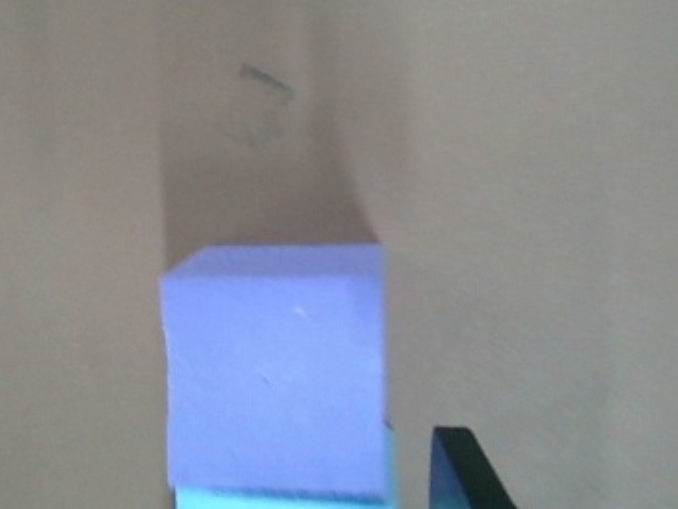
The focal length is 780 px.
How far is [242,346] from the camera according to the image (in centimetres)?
20.8

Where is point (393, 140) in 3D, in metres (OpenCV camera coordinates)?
(0.018, -0.038, 0.258)

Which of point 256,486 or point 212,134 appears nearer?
point 256,486

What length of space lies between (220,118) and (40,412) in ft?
0.416

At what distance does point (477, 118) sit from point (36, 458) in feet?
0.652

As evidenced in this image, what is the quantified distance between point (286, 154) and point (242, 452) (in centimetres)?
9.9

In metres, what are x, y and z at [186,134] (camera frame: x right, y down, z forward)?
(-0.053, -0.041, 0.261)

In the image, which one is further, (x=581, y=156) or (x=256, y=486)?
(x=581, y=156)

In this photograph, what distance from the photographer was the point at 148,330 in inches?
10.74

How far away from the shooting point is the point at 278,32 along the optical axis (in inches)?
9.99

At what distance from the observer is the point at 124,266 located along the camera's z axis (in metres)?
0.269

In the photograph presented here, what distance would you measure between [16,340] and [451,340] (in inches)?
6.10

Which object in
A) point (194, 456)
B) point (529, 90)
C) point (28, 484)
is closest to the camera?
point (194, 456)

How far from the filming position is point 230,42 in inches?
10.05

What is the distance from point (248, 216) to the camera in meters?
0.264

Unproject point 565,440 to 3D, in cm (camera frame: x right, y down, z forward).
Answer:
(7.3, 6.0, 27.0)

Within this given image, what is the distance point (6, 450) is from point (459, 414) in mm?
165

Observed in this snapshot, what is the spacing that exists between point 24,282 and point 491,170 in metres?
0.168

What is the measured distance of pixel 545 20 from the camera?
249 millimetres

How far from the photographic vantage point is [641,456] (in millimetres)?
270

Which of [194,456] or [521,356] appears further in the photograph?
[521,356]

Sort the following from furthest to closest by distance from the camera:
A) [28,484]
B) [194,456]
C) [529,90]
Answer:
[28,484] → [529,90] → [194,456]

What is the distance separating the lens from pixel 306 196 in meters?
0.262
